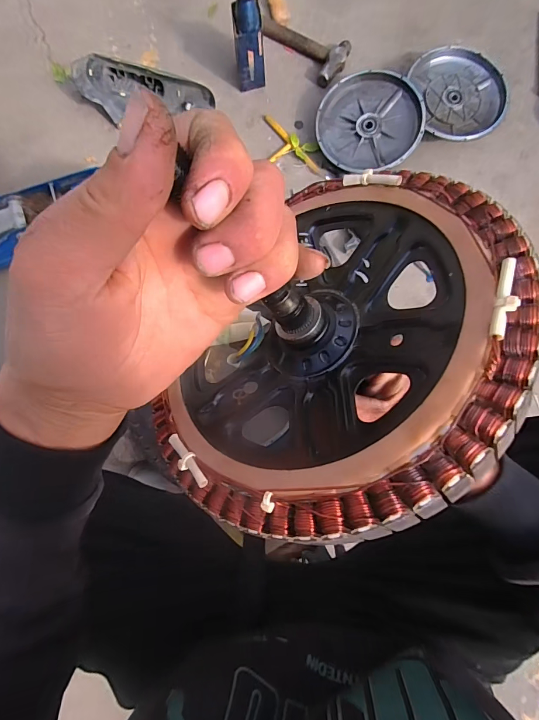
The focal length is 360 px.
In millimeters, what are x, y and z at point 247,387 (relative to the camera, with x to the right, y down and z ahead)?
(-12, 16, 206)

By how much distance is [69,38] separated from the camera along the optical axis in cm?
85.6

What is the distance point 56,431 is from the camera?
0.573 feet

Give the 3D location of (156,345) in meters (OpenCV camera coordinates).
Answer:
(-0.050, -0.007, 0.162)

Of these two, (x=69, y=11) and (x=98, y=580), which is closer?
(x=98, y=580)

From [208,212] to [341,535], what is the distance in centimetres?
12.5

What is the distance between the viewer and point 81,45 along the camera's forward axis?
853 mm

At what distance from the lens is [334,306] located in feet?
0.652

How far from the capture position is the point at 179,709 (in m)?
0.224

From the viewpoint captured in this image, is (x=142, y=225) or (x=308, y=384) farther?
(x=308, y=384)

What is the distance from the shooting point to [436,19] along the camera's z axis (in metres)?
0.810

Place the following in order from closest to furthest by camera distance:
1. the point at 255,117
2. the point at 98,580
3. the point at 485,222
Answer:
the point at 485,222 → the point at 98,580 → the point at 255,117

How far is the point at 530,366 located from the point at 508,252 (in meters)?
0.053

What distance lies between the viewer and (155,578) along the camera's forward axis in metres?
0.355

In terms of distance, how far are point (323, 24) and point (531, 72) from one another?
1.561ft

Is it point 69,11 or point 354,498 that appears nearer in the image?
point 354,498

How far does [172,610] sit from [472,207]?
1.332 feet

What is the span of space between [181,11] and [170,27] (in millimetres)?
44

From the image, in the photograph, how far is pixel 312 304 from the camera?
19.0 cm

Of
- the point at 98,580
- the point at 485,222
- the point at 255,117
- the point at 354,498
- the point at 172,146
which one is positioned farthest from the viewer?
the point at 255,117

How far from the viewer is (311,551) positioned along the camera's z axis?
58.7cm

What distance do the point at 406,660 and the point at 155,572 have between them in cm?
23.1

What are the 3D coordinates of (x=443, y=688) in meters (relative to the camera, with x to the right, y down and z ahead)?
(0.118, 0.223, 0.247)
